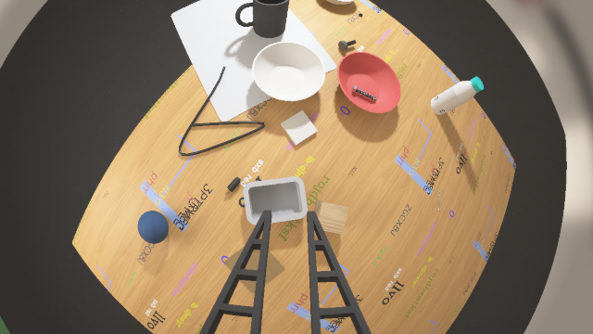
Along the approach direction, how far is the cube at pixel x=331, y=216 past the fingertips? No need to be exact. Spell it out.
fourteen centimetres

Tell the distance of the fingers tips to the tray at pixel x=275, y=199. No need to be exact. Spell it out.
twenty-three centimetres

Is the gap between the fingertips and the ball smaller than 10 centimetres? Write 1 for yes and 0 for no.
0

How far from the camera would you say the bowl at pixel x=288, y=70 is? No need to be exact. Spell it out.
thirty-nine centimetres

